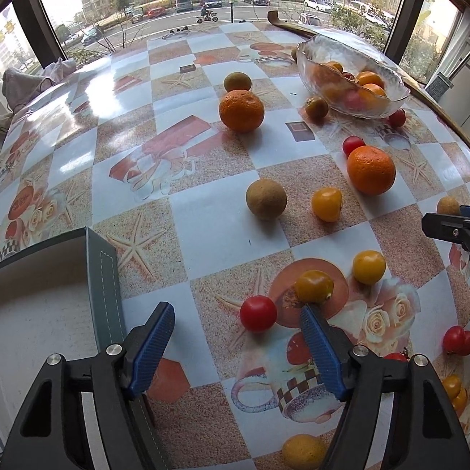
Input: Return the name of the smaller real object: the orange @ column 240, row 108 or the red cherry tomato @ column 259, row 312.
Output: red cherry tomato
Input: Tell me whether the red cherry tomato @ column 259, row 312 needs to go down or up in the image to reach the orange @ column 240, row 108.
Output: up
